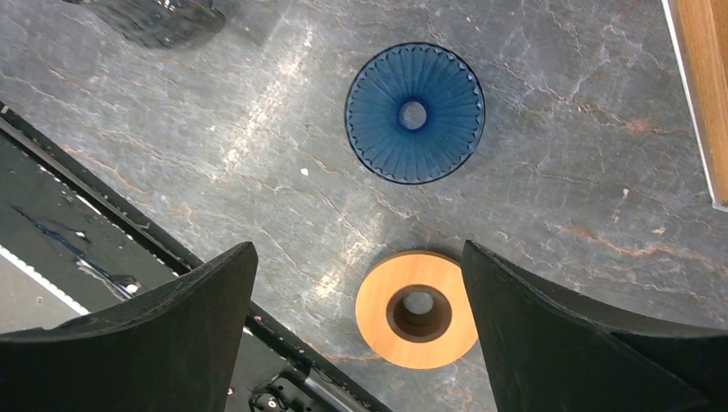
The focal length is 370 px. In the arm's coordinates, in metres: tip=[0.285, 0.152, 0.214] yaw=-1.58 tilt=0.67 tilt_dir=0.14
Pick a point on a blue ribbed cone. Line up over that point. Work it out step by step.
Blue ribbed cone: at (415, 106)
Going straight down, the gripper lands at: (385, 178)
Gap right in the image ≈ 0.026 m
Gap up in the image ≈ 0.064 m
Image right, in the arm's axes = (cos(yaw), sin(yaw)) = (cos(-1.58), sin(-1.58)) = (-0.009, -1.000)
Image up, in the arm's axes = (-sin(yaw), cos(yaw)) = (1.000, -0.009)
Move = gap right * image right + gap up * image up = 0.026 * (-0.009, -1.000) + 0.064 * (1.000, -0.009) = (0.064, -0.027) m
New position = tip + move = (0.285, 0.152) + (0.064, -0.027) = (0.349, 0.125) m
Length of the move = sqrt(0.064^2 + (-0.027)^2) = 0.069 m
Lined up before the move (within 0.02 m)? 0.069 >= 0.02, so no
